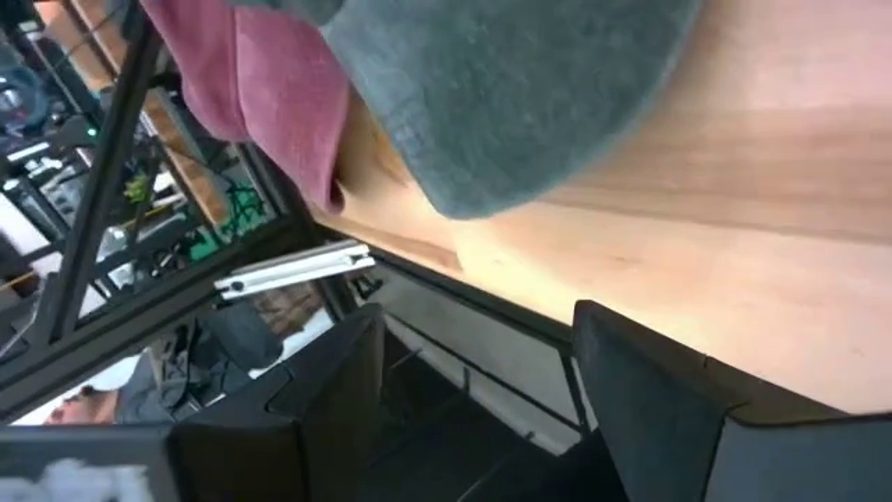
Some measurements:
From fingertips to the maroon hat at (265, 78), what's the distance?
0.189 m.
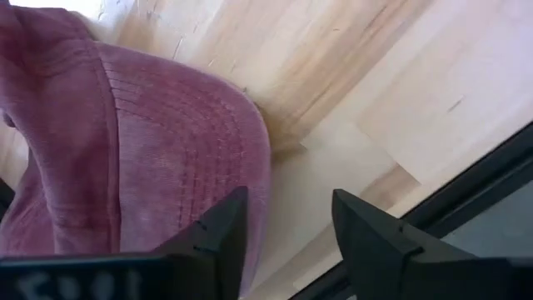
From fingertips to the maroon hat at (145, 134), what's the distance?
0.094 m.
